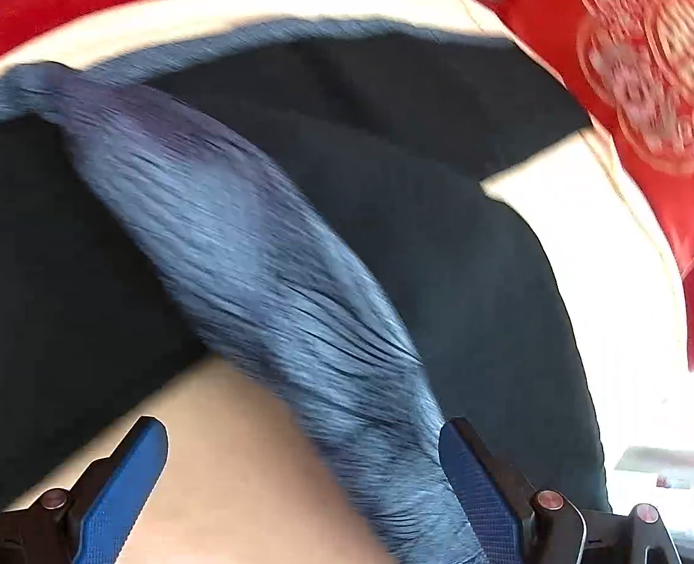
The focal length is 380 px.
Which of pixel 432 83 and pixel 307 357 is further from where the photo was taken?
pixel 432 83

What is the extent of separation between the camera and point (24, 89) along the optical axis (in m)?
0.120

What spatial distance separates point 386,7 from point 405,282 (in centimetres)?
25.7

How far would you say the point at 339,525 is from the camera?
0.409 feet

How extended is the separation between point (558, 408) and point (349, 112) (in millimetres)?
188

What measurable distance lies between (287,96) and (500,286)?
0.139 meters

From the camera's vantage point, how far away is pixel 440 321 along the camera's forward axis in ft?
0.509

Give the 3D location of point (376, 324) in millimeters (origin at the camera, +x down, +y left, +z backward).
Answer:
(13, -9, -115)

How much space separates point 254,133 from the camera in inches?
5.72

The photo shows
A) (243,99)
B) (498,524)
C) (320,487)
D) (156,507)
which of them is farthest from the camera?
(243,99)

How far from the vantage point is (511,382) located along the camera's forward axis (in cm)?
16.7

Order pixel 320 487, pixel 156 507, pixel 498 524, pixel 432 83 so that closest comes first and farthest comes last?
pixel 498 524, pixel 156 507, pixel 320 487, pixel 432 83

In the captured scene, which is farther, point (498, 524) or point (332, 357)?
point (332, 357)

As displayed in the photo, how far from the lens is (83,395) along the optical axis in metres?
0.104

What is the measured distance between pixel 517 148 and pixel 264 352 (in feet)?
0.741

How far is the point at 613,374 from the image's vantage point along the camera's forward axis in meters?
0.238

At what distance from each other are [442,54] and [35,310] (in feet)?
0.941

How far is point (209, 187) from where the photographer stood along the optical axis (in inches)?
4.42

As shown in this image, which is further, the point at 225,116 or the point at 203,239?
the point at 225,116

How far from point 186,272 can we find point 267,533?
0.316ft

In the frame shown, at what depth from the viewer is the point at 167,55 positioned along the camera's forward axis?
0.161 m

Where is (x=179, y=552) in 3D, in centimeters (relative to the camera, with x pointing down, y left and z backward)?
(9.4, 5.6, -9.7)

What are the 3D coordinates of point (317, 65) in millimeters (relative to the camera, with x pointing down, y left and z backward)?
(-119, 12, -182)
